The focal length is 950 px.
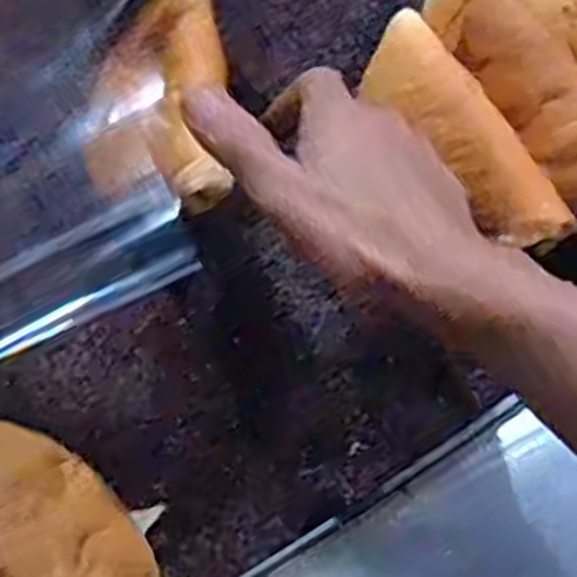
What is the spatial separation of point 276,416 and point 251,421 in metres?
0.013

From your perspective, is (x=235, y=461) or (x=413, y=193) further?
(x=235, y=461)

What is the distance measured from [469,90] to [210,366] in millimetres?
196

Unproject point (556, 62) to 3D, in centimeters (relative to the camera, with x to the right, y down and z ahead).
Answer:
(14.0, -11.9, 49.5)

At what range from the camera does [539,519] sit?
461 millimetres

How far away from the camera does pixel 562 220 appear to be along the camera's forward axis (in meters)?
0.476

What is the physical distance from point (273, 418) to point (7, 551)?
0.484 ft

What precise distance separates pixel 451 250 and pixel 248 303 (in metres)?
0.171

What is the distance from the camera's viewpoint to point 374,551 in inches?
18.41

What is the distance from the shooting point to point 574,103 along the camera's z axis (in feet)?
1.627

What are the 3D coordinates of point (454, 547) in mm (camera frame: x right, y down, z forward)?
(80, 124, 464)

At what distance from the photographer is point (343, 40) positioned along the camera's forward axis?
55.8 cm

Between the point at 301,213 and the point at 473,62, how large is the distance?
0.646ft

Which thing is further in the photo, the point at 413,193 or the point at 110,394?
the point at 110,394

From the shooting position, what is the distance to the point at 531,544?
18.11 inches

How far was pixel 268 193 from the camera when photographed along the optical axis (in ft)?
1.197

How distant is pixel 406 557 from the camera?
1.525 feet

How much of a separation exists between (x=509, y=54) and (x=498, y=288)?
0.216 metres

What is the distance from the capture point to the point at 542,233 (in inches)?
18.79

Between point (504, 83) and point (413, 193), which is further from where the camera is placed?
point (504, 83)

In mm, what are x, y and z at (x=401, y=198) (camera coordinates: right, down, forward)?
(44, -35, 370)
